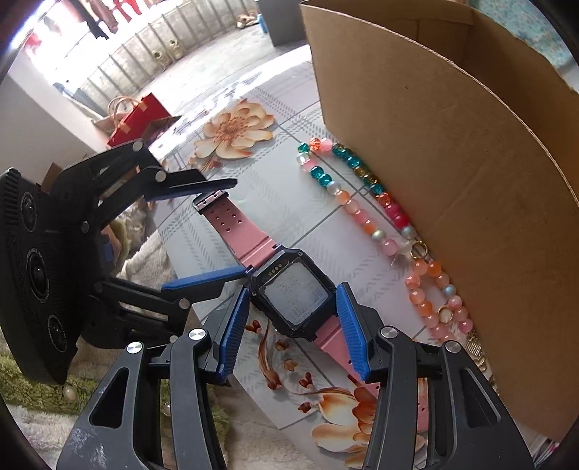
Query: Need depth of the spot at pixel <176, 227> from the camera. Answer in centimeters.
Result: The range from the camera to the spot at pixel <176, 227> is 23.1 centimeters.
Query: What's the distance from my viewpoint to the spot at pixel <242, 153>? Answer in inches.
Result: The estimated depth of the spot at pixel <242, 153> from the camera is 9.7 inches.
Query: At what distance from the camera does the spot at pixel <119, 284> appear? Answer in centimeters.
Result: The estimated depth of the spot at pixel <119, 284> from the camera is 9.2 centimeters.
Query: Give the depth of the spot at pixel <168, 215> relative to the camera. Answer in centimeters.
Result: The depth of the spot at pixel <168, 215> is 23.9 centimeters.
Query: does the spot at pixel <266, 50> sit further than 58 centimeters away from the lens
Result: yes
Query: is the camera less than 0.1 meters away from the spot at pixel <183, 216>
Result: no
